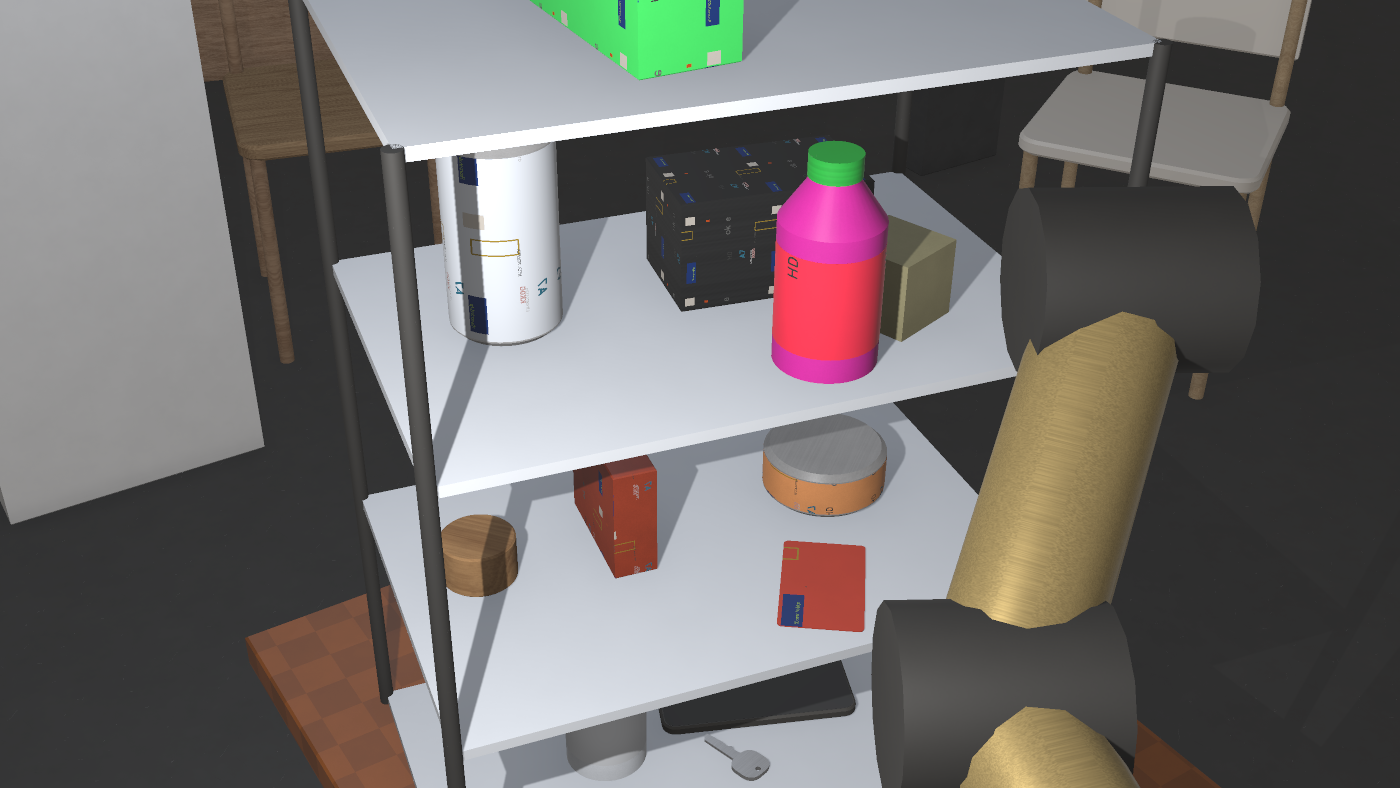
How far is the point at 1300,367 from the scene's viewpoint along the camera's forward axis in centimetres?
311.1

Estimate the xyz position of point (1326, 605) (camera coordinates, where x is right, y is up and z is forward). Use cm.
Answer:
(99.7, -33.6, 249.0)

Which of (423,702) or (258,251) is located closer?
(423,702)

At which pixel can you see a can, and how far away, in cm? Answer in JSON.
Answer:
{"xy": [502, 243], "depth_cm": 85.4}

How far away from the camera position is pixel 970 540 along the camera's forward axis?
608 millimetres

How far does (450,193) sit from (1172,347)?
1.328 ft

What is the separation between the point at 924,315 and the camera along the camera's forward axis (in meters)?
0.911

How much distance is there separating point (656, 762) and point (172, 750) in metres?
1.314

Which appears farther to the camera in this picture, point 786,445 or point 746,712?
point 746,712

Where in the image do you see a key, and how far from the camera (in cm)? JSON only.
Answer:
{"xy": [741, 760], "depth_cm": 111.3}

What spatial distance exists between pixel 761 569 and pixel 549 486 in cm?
17.0

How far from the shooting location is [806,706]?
115.3 cm

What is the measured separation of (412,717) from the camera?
3.774 feet

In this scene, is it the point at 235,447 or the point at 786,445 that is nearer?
the point at 786,445

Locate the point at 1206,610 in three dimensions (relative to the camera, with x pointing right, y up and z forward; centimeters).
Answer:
(80.1, -34.3, 247.6)

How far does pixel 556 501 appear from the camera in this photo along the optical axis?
1073mm

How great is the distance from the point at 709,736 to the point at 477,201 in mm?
474

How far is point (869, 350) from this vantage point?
863mm

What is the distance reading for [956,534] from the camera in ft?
3.433
